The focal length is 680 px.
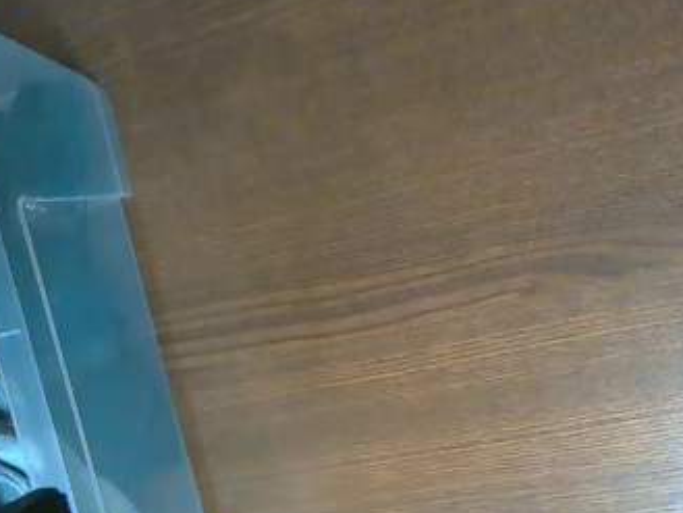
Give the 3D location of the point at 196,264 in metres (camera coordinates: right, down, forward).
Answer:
(-0.082, 0.005, 0.392)

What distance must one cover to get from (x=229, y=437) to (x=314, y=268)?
0.365ft

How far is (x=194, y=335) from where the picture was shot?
1.294 feet

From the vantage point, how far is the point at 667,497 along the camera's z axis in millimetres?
327

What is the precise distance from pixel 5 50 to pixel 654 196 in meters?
0.32

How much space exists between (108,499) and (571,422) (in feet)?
0.74

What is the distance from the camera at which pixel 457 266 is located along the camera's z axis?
13.80 inches

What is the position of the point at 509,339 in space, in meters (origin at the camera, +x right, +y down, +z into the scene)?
(0.088, 0.043, 0.345)

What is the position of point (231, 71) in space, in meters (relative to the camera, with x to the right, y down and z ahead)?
(-0.059, -0.101, 0.380)

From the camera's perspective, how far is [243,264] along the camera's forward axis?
0.38 m

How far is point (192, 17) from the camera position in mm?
385

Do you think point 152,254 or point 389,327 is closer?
point 389,327

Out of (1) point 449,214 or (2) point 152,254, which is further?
(2) point 152,254

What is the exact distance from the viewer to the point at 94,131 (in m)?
0.39

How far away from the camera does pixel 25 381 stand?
0.904 ft

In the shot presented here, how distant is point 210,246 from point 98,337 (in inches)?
3.17

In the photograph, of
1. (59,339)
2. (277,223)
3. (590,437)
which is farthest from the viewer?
(277,223)

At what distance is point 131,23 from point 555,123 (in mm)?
242

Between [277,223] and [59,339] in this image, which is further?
[277,223]

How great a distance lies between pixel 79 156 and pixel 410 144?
176 mm

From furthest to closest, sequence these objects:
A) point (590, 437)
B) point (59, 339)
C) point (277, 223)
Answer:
point (277, 223), point (590, 437), point (59, 339)

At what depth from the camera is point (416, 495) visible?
0.36 metres

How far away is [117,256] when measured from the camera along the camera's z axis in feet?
1.25
